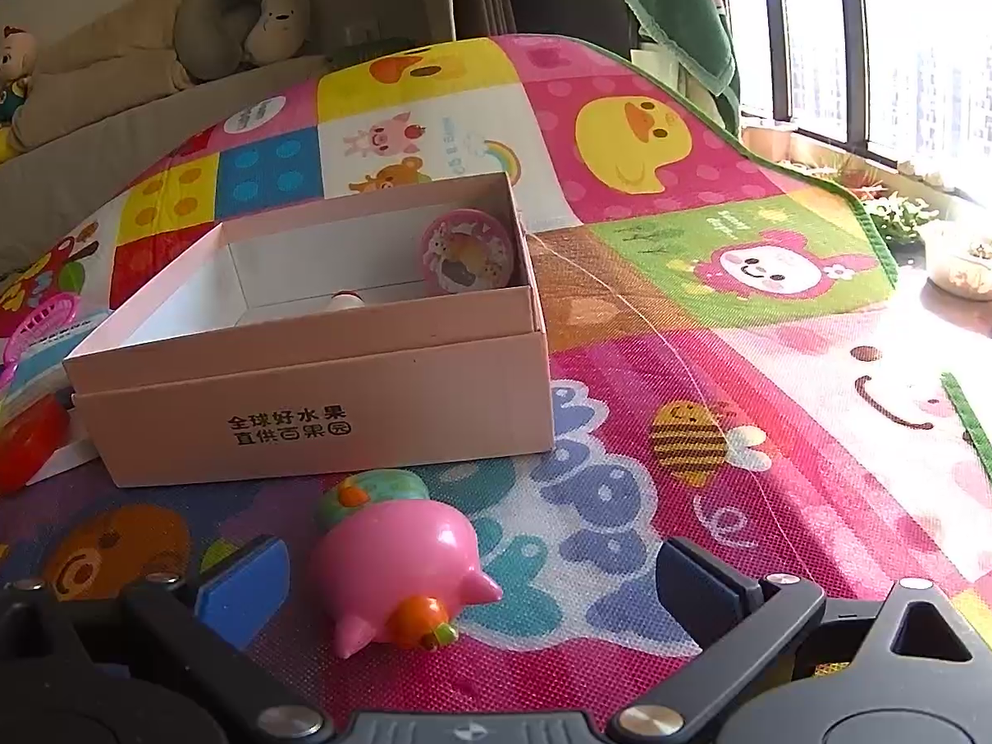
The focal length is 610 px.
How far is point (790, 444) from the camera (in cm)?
21.1
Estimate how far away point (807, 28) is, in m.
2.19
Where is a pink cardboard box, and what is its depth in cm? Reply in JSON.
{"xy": [223, 372], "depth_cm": 21.2}
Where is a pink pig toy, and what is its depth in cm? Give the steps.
Position in the image: (396, 568)
Edge pixels: (379, 502), (427, 649)
Size in the image = √((427 - 379)² + (649 - 502)²) = 155 px
True size ≈ 4.2 cm
Depth = focal length × true size / size in the image = 610 × 4.2 / 155 = 16.5 cm
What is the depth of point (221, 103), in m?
1.06
